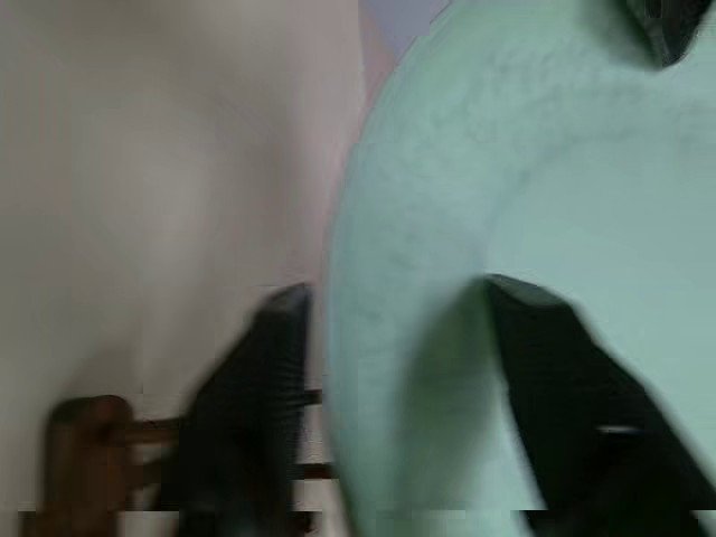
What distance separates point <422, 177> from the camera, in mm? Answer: 102 millimetres
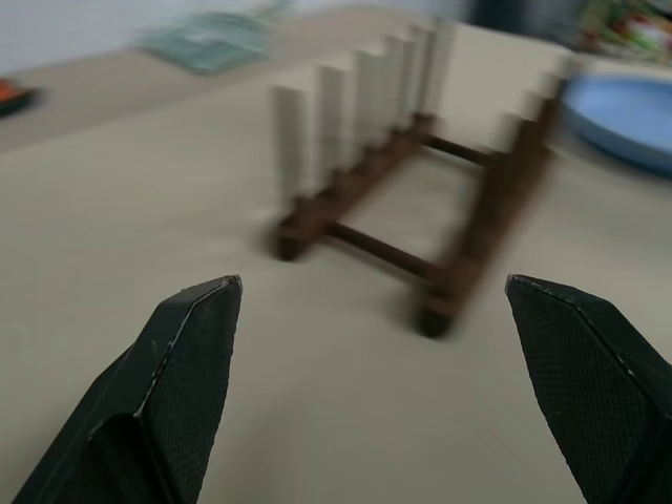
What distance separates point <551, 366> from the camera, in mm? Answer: 83 millimetres
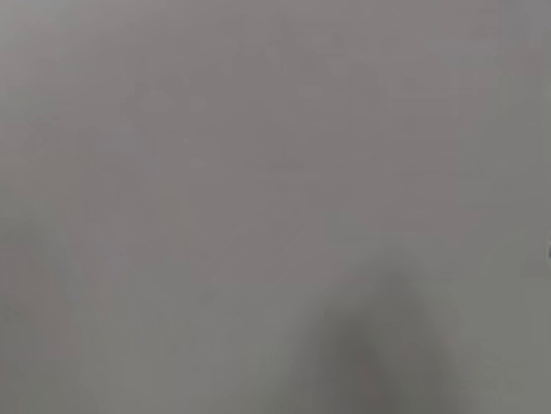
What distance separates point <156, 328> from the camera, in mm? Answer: 123 millimetres
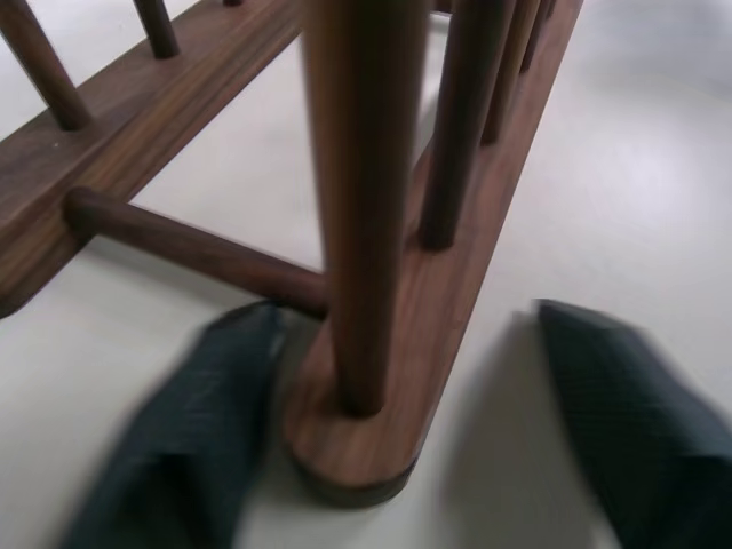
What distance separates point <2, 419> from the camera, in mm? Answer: 84 millimetres
